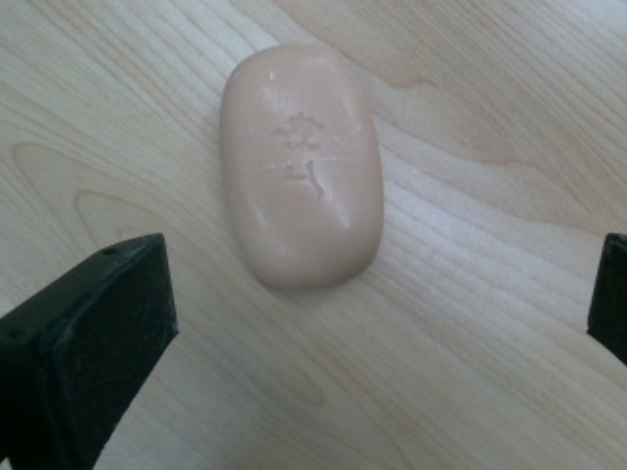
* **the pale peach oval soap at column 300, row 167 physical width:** 5.6 cm
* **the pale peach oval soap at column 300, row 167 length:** 8.8 cm
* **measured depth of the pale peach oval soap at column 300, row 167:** 14.8 cm
